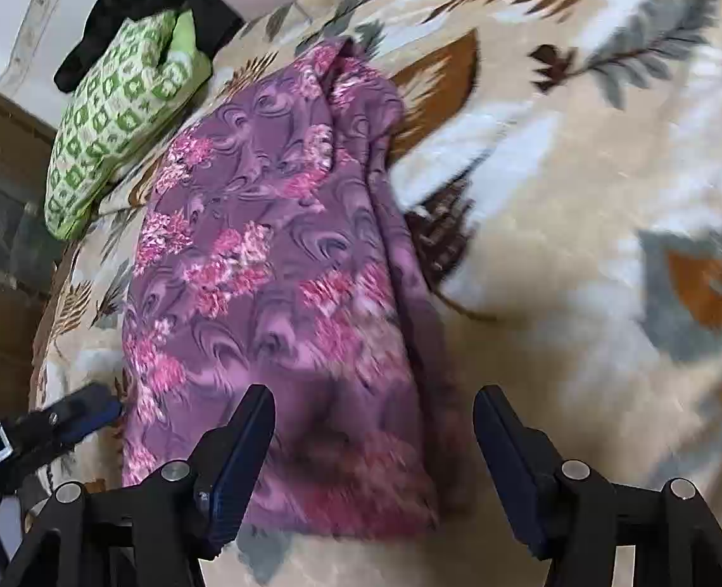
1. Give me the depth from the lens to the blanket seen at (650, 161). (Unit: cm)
13.5 cm.
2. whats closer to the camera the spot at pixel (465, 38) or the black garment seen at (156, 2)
The spot at pixel (465, 38).
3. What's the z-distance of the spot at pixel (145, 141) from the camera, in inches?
22.1 in.
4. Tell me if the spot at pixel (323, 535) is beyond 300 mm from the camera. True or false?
False.
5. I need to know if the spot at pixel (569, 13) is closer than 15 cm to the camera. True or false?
False.
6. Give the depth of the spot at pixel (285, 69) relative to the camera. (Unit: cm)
23.3 cm.
